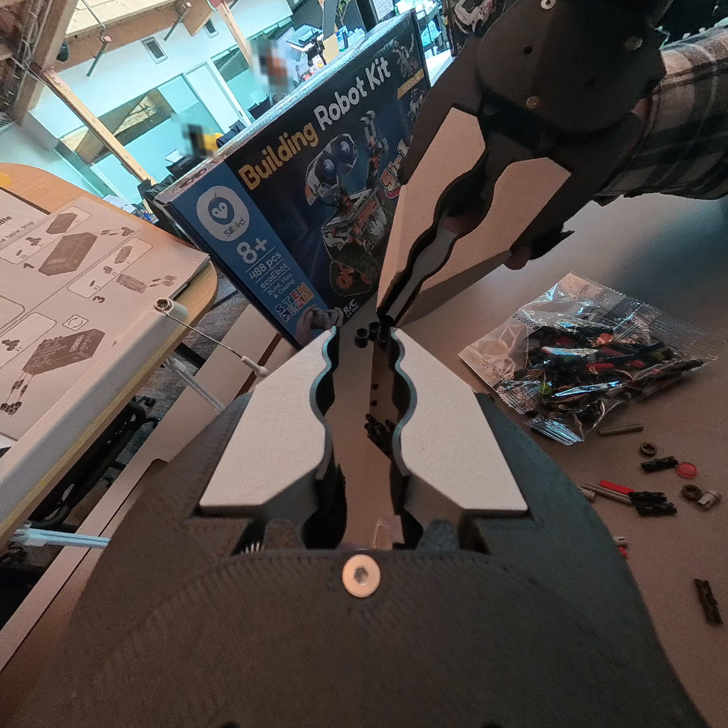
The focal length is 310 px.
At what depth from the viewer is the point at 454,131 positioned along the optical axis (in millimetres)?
145

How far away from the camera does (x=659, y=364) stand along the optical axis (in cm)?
20.3

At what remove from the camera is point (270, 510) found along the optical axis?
0.063m

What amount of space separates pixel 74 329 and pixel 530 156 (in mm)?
307

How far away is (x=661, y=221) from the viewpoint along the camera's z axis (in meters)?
0.282

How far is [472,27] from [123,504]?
203.4 centimetres

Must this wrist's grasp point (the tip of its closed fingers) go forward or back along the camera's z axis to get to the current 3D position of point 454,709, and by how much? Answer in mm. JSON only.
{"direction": "back", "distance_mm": 114}

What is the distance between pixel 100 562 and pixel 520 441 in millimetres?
91

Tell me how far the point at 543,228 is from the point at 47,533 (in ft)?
1.192

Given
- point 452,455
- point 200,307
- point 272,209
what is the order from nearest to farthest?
point 452,455 < point 200,307 < point 272,209

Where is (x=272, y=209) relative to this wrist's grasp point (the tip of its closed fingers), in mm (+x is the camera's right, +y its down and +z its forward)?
(-92, -139, 153)

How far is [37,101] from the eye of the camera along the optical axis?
4.982 metres

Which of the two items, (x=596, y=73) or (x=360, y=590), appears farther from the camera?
(x=596, y=73)

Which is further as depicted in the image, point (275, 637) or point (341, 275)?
point (341, 275)

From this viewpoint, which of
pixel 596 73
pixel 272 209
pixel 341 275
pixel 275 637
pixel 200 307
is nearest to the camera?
pixel 275 637

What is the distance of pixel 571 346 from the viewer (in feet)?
0.786

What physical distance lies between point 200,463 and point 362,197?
36.3cm

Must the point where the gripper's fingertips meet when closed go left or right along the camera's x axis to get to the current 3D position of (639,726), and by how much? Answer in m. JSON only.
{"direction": "right", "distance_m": 0.032}

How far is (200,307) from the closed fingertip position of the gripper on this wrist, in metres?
0.185

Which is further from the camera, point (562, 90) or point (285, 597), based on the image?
point (562, 90)

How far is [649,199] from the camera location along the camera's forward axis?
30.4cm

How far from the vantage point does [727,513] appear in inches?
6.11

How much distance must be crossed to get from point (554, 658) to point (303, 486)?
49 millimetres

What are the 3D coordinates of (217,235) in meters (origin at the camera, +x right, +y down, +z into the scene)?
(-0.137, -0.120, 0.285)

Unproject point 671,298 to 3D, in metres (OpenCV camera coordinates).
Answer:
(0.238, -0.050, 0.236)

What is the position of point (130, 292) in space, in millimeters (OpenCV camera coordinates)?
(-186, -57, 244)

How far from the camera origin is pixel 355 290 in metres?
0.412
